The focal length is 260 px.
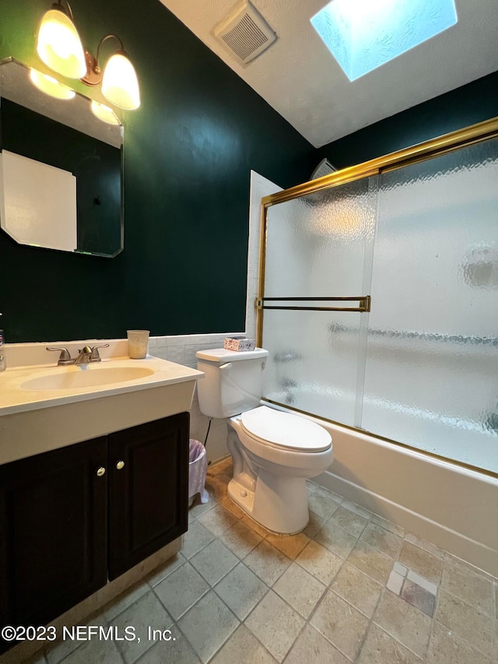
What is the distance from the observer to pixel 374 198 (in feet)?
4.95

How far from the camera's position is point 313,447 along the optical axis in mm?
1073

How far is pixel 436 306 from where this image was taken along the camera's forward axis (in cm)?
146

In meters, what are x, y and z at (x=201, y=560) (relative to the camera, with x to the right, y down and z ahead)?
(-0.19, 0.92, 1.04)

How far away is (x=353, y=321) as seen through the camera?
1605 mm

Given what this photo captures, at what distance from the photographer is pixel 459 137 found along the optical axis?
117cm

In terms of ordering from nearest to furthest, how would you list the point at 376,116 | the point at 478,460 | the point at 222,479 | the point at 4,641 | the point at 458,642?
1. the point at 4,641
2. the point at 458,642
3. the point at 478,460
4. the point at 222,479
5. the point at 376,116

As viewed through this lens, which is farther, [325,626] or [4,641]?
[325,626]

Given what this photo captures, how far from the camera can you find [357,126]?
76.4 inches

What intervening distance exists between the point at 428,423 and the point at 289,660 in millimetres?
1225

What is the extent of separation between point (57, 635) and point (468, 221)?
2327 mm

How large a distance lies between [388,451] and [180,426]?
1073 millimetres

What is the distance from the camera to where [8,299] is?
92 centimetres

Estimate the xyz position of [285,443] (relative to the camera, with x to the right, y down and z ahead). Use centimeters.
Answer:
(16, 47, 108)

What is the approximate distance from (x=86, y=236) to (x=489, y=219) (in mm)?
1874

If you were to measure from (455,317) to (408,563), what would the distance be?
1173 millimetres

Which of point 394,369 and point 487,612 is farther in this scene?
point 394,369

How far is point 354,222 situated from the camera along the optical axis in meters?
1.61

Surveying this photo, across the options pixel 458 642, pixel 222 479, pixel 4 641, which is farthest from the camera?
pixel 222 479

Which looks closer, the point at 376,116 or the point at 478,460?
the point at 478,460

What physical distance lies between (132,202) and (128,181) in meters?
0.09

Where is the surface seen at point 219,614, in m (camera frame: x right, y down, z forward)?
(-0.10, 0.93, 0.85)

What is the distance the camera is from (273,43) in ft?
4.44
